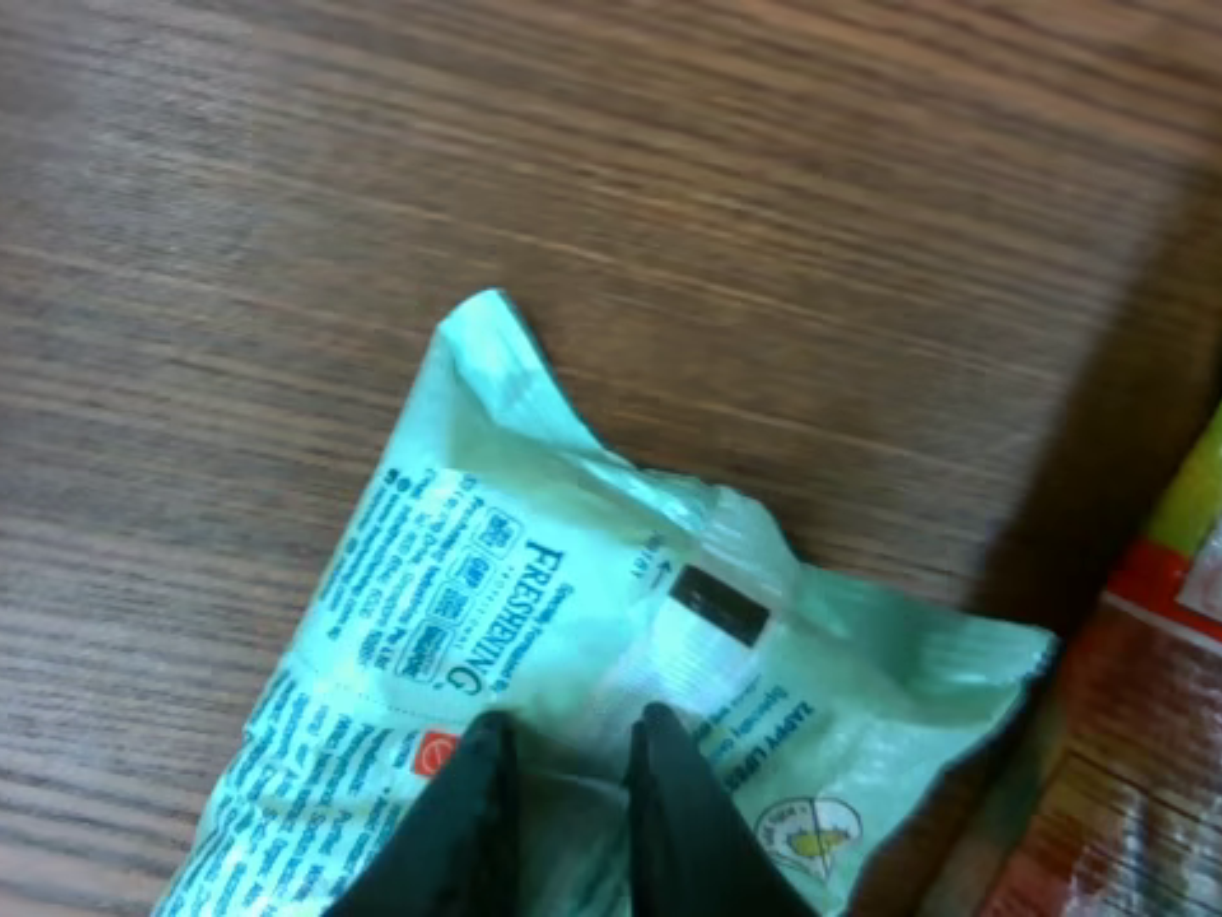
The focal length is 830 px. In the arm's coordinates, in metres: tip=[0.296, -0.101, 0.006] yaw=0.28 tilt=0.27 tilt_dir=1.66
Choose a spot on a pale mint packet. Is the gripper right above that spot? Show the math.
Pale mint packet: pixel (523, 548)
Where the gripper would land: (573, 752)
Error right in the picture: about -0.005 m
Error up in the picture: about 0.024 m
Picture right, in the arm's axes = (cos(yaw), sin(yaw)) = (cos(0.28), sin(0.28)) = (0.961, 0.276)
Picture up, in the arm's axes = (-sin(yaw), cos(yaw)) = (-0.276, 0.961)
Move = error right * picture right + error up * picture up = -0.005 * (0.961, 0.276) + 0.024 * (-0.276, 0.961) = (-0.011, 0.022) m
Goal = tip + move = (0.296, -0.101) + (-0.011, 0.022) = (0.285, -0.079) m
Distance to move = sqrt((-0.011)^2 + 0.022^2) = 0.025 m
Lined up (within 0.02 m)? 0.025 >= 0.02, so no
